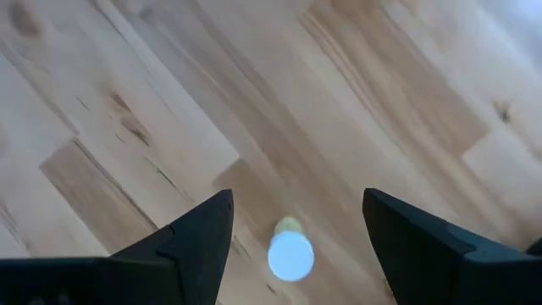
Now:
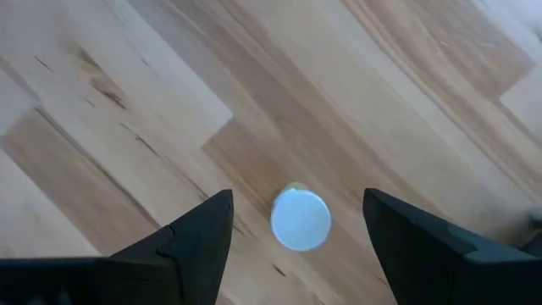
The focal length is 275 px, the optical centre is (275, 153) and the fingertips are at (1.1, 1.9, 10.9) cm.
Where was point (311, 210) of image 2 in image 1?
[298, 250]
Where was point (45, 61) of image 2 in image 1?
[84, 101]
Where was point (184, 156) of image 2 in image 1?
[196, 188]
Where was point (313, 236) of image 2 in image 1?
[300, 269]
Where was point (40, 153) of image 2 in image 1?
[74, 179]
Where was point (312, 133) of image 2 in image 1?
[305, 176]
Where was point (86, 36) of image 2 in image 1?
[119, 81]
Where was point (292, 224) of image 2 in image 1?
[285, 259]
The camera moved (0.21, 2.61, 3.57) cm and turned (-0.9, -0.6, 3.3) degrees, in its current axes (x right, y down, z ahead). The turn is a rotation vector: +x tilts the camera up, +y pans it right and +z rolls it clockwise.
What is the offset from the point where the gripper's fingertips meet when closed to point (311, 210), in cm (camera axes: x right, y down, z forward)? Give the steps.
In image 1: (298, 250)
Lens distortion: small
Corrected for the turn = (298, 250) rotated by (0.9, 0.6, -3.3) degrees = (306, 244)
Parallax in y = 244 − 210 = 34 px
Pixels from centre = 244 − 153 = 91 px
Depth = (focal length × move down − pixels from centre × move ahead) / parallax = (275 × 2.61 − 91 × 3.57) / 34 = (717.75 − 324.87) / 34 = 392.88 / 34 = 11.6 cm
Right of the camera = (x − centre x) × depth / focal length = (311 − 275) × 11.6 / 275 = 1.5 cm
Down from the camera = (y − centre y) × depth / focal length = (210 − 153) × 11.6 / 275 = 2.4 cm
From the fingertips = (right, down, depth) − fingertips = (1.5, 2.4, 11.6) − (1.1, 1.9, 10.9) = (0.4, 0.5, 0.7) cm
If I closed now, would that point be between the fingertips? yes
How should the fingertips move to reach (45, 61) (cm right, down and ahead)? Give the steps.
In image 1: (84, 101)
Lens distortion: small
Corrected for the turn = (84, 101) rotated by (0.9, 0.6, -3.3) degrees = (85, 108)
Parallax in y = 108 − 61 = 47 px
Pixels from centre = 108 − 153 = -45 px
Depth = (focal length × move down − pixels from centre × move ahead) / parallax = (275 × 2.61 − (-45) × 3.57) / 47 = (717.75 − (-160.65)) / 47 = 878.4 / 47 = 18.7 cm
Right of the camera ≈ -16.0 cm
Down from the camera ≈ -6.4 cm
From the fingertips = (right, down, depth) − fingertips = (-16.0, -6.4, 18.7) − (1.1, 1.9, 10.9) = (-17.1, -8.3, 7.8) cm
If I closed now, would that point be between the fingertips? no
